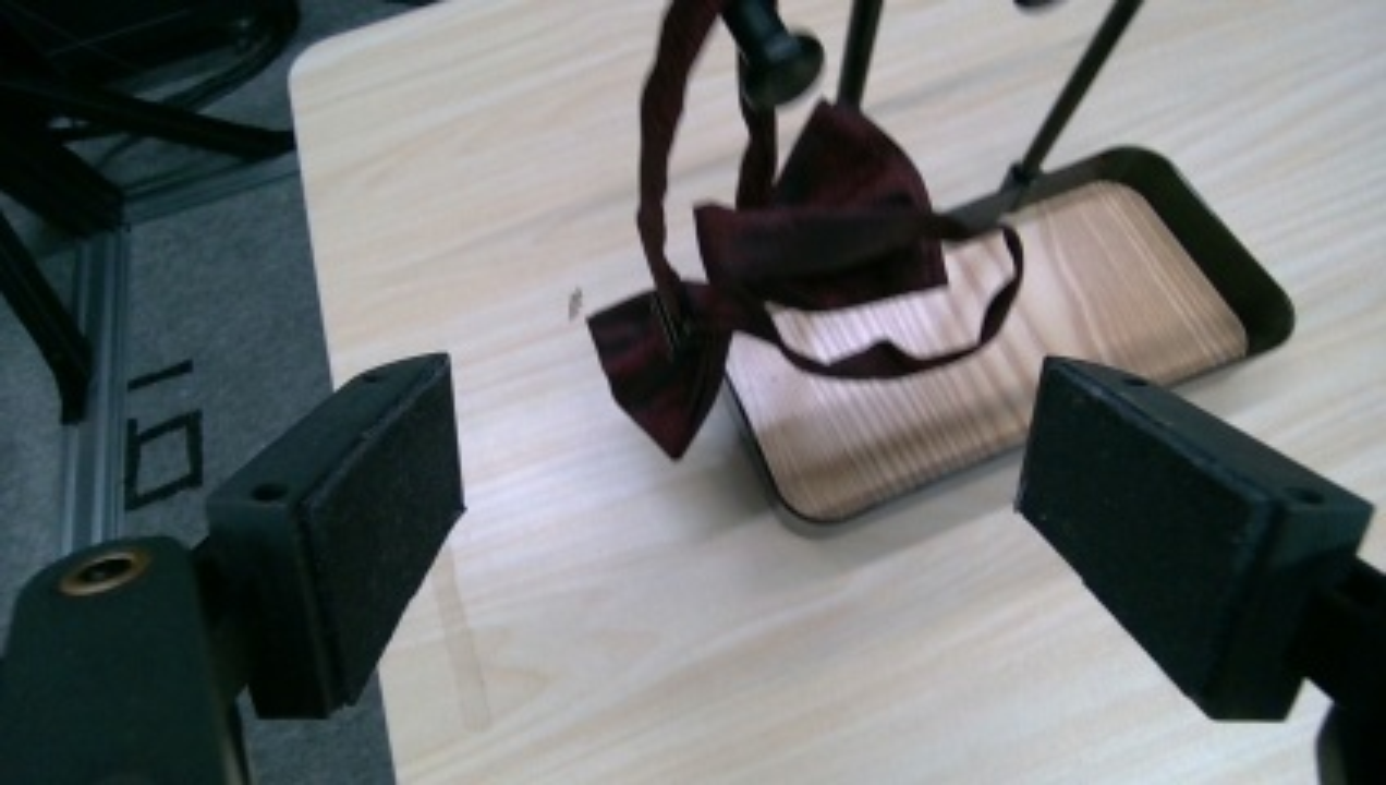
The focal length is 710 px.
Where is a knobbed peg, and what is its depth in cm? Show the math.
Location: (782, 53)
Edges: (744, 56), (810, 38)
Apparent size = sqrt((810 - 744)^2 + (56 - 38)^2) = 68 px
Actual size: about 1.0 cm
Depth = focal length * actual size / apparent size = 710 * 1.0 / 68 = 10.4 cm
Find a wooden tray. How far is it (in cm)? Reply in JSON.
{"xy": [1152, 299], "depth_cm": 28.1}
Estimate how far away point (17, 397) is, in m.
1.089
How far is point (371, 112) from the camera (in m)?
0.373
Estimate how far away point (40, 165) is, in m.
1.108
